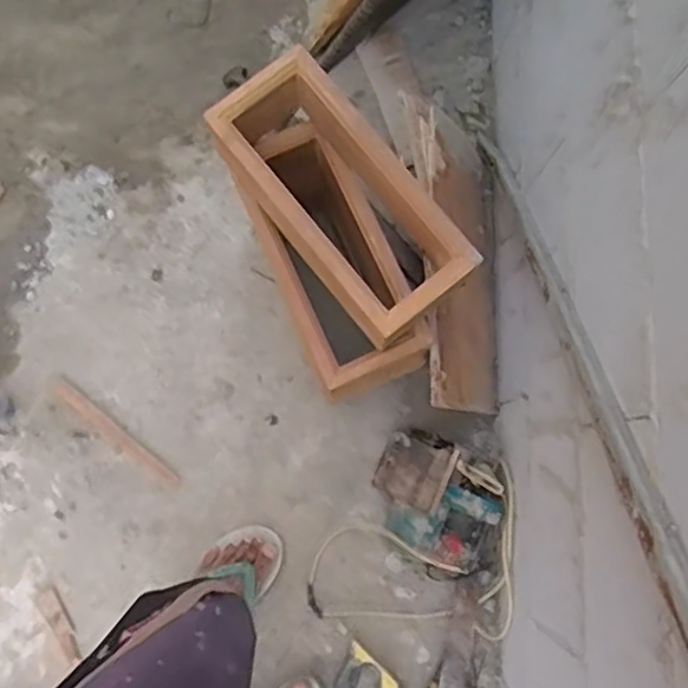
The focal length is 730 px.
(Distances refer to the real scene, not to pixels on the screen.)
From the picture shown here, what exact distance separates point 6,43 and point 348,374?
100.6 cm

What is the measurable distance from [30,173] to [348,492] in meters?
0.795

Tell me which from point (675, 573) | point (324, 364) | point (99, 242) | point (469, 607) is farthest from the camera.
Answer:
point (99, 242)

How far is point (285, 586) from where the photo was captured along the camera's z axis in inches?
46.75

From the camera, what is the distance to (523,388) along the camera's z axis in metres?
1.065

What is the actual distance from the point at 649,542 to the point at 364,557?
66.7 cm

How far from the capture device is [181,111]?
1.339 m

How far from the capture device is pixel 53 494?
4.024 feet

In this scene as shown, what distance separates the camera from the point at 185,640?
62.8cm

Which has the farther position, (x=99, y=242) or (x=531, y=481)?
(x=99, y=242)

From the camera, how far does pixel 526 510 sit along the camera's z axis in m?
1.030

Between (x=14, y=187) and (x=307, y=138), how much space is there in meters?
0.616

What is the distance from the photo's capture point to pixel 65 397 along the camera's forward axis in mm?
1267

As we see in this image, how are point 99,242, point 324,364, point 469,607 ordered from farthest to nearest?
point 99,242, point 469,607, point 324,364

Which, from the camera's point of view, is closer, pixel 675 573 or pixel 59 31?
pixel 675 573

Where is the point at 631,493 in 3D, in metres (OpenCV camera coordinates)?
(0.242, 0.126, 0.614)

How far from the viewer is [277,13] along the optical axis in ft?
4.434

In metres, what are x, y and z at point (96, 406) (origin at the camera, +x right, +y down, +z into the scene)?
(-0.431, 0.108, 1.269)

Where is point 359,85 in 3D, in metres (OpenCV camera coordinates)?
(0.030, -0.481, 1.359)

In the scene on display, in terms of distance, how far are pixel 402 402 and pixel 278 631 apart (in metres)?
0.421

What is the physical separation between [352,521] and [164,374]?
15.70 inches

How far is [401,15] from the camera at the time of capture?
1370 mm

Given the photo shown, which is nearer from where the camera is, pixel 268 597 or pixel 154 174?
pixel 268 597
